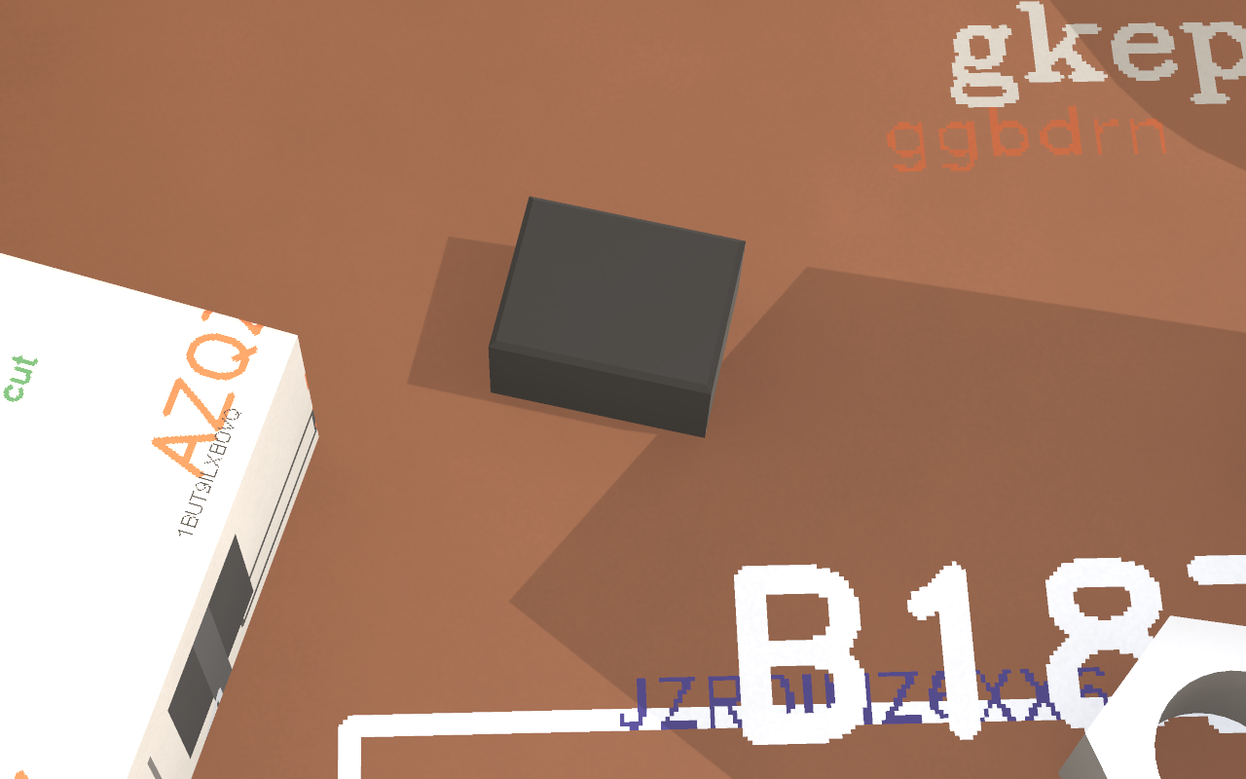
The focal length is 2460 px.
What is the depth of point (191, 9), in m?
0.414
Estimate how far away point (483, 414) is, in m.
0.384
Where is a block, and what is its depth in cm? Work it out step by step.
Pixel: (615, 316)
Endpoints: (504, 292), (726, 339)
Size in the image = √((726 - 504)² + (339 - 292)²) = 227 px
True size ≈ 3.5 cm
Depth = focal length · true size / size in the image = 2460 · 3.5 / 227 = 37.9 cm
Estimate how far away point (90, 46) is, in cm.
41.0
